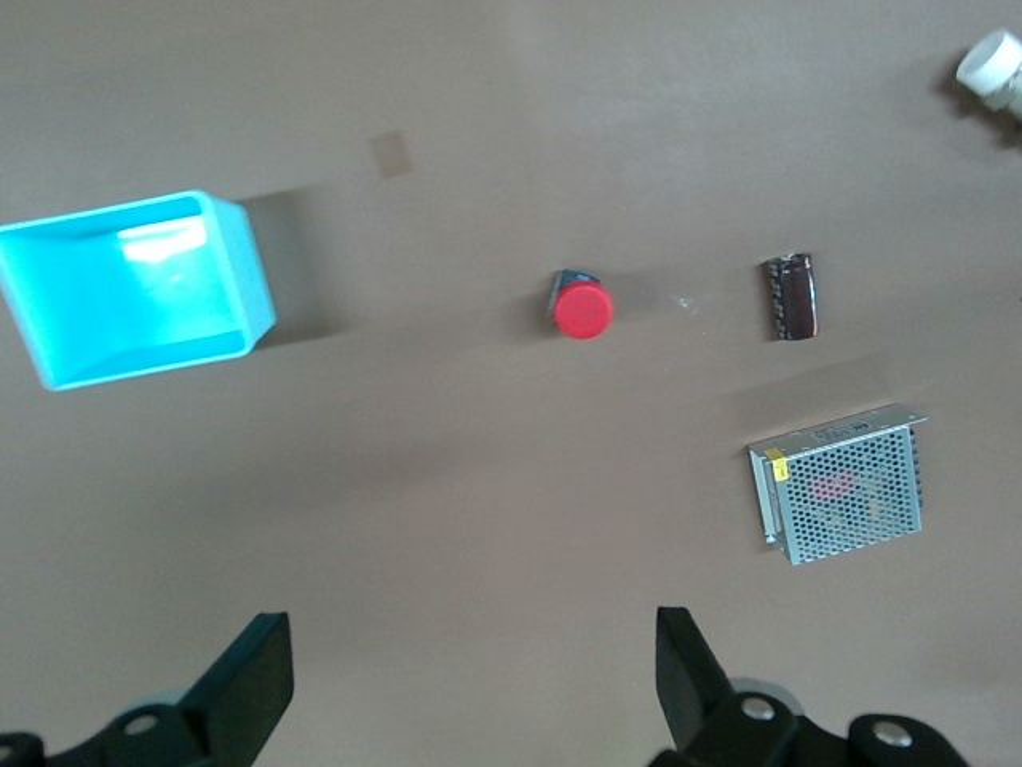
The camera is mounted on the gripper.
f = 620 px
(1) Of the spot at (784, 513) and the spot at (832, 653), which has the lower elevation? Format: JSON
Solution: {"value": "spot at (832, 653)"}
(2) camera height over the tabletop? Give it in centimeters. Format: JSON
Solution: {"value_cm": 48.1}
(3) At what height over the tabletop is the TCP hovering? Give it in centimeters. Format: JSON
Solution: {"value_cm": 34.1}
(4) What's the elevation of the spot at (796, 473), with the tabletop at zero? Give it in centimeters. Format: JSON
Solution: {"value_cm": 3.7}
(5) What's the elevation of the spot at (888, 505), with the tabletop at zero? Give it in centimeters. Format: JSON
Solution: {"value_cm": 3.7}
